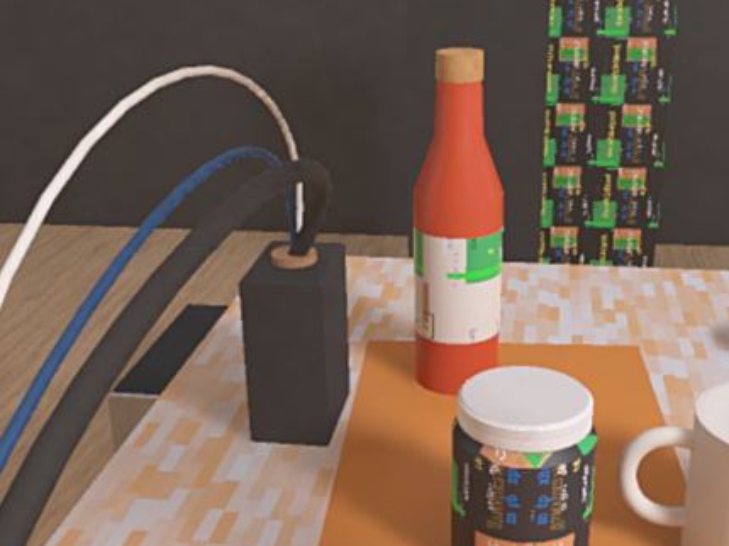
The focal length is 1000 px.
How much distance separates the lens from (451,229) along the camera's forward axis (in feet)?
2.127

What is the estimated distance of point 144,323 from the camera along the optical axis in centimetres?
33.0

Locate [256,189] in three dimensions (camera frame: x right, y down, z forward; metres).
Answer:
(-0.044, -0.035, 0.413)

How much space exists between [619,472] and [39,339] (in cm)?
223.2

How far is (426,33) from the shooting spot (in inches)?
72.61

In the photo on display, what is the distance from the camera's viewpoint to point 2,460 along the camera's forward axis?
29.4 cm

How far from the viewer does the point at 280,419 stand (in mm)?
628

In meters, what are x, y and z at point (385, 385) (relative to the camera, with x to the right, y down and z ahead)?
(0.015, 0.080, 0.708)

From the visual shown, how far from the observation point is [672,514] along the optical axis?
515mm

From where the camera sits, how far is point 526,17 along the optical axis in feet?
5.916

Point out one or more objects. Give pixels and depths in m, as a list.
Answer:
- jar [523,479]: 0.465 m
- bottle [456,234]: 0.649 m

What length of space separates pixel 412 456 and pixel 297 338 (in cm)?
10.4

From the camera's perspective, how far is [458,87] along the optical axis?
63.0cm

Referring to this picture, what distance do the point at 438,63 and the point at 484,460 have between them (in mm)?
276
